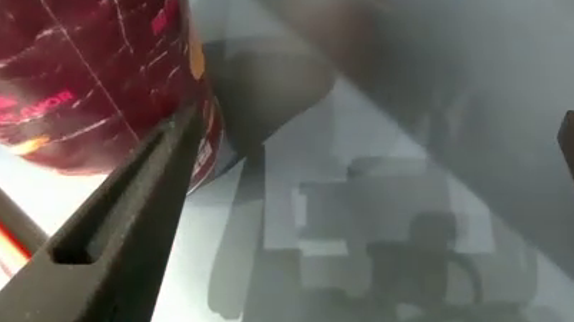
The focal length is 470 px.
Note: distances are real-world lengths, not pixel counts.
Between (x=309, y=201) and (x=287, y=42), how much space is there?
8.3 centimetres

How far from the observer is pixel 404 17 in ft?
0.82

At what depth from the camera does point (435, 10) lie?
0.835 feet

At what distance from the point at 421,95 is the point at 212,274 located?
0.13 meters

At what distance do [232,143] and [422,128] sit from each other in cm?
9.3

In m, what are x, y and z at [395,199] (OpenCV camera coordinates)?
(0.050, 0.018, 0.216)

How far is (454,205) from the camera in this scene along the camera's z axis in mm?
218

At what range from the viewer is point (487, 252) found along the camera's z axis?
21.2 centimetres

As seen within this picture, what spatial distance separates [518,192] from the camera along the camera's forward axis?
224 millimetres

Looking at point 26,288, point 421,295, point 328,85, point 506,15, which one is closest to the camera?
point 26,288

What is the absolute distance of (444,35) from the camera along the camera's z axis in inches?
9.84

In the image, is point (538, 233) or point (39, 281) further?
point (538, 233)

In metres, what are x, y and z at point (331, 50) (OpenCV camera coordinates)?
(0.023, -0.057, 0.238)

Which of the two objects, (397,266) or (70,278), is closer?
(70,278)

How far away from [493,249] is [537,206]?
3.5 centimetres

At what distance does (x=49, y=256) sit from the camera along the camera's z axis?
0.08m

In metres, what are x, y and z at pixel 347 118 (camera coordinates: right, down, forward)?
(0.029, -0.021, 0.226)

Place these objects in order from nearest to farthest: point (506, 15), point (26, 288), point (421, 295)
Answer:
point (26, 288) → point (421, 295) → point (506, 15)

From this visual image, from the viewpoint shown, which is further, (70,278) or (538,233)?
(538,233)

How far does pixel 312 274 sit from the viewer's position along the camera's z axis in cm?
20.1

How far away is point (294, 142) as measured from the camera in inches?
8.63

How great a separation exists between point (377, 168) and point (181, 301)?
10.1 cm

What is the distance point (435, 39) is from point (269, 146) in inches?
4.41
